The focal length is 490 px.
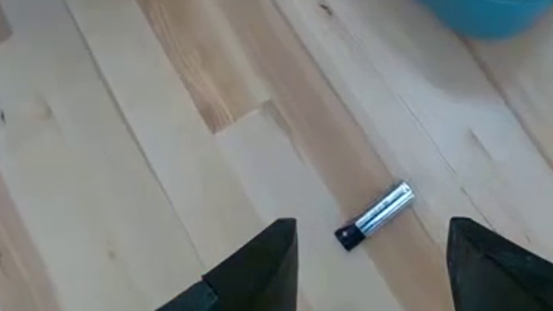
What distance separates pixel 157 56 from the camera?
0.33 metres

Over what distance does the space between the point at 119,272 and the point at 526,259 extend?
0.907 feet

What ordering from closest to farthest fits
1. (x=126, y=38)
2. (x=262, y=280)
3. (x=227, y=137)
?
1. (x=262, y=280)
2. (x=227, y=137)
3. (x=126, y=38)

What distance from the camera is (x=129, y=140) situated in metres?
0.33

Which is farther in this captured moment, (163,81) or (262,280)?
(163,81)

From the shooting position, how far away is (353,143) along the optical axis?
286 mm

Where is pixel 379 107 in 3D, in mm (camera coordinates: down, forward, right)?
(-28, 286, 62)

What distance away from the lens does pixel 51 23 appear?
0.36m

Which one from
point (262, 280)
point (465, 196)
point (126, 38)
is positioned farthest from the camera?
point (126, 38)

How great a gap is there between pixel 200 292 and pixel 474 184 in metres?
0.23

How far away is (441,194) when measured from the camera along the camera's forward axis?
0.27 m

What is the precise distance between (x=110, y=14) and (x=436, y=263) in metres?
0.27

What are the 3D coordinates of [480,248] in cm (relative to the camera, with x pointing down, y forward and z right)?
(1.7, 8.4, 3.7)

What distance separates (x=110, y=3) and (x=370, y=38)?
0.18 metres

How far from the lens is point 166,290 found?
0.988 ft

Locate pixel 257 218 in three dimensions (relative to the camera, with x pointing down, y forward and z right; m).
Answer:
(0.038, 0.294, -0.010)

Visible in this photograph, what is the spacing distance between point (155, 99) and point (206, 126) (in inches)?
1.61

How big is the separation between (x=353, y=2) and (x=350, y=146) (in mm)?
91

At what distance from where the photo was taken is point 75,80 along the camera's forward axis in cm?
34.3

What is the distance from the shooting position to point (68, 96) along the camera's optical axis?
34.2 centimetres

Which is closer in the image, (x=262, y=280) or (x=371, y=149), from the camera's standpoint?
(x=262, y=280)

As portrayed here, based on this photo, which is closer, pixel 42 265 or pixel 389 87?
pixel 389 87

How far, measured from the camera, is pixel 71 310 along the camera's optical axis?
1.034 ft
